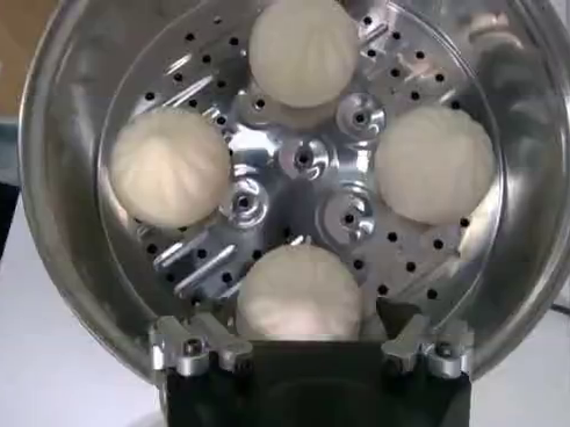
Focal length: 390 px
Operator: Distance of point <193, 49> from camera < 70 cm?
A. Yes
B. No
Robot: A
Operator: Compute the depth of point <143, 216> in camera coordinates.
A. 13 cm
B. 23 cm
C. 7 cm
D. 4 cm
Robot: B
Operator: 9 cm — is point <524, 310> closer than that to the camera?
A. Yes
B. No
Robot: B
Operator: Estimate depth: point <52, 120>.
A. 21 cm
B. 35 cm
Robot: A
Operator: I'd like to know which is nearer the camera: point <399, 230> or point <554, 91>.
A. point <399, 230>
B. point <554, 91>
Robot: B
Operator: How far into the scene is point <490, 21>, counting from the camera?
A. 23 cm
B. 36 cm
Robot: A
